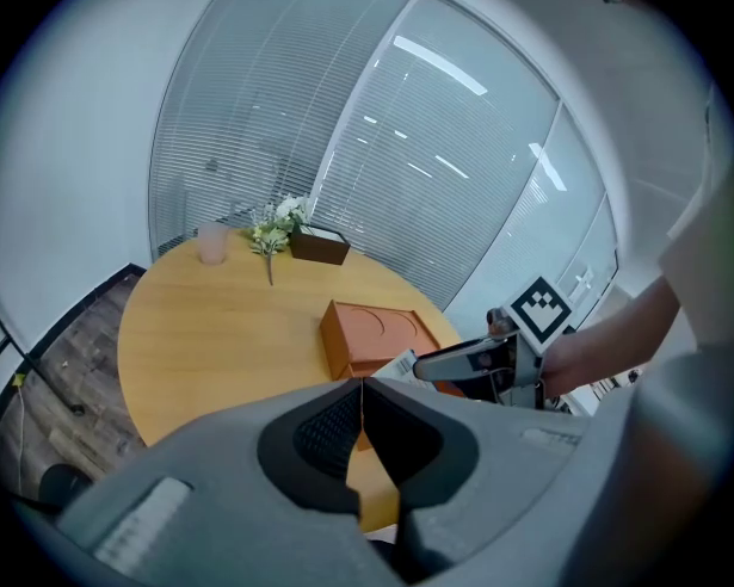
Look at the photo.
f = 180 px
Question: Is the container seen at 374,333 nearer to the point the photo was taken from than the point at 492,146? Write 1 for yes and 0 for no.
Answer: 1

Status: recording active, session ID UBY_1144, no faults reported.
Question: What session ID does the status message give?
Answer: The session ID is UBY_1144.

Question: Is the point at 399,152 nearer to the point the photo was taken from than the point at 209,344? Write 1 for yes and 0 for no.
Answer: 0

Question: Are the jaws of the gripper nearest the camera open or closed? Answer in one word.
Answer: Closed

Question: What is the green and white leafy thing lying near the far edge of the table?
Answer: A bunch of flowers

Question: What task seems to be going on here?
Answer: Handling an orange-brown box with hand-held grippers

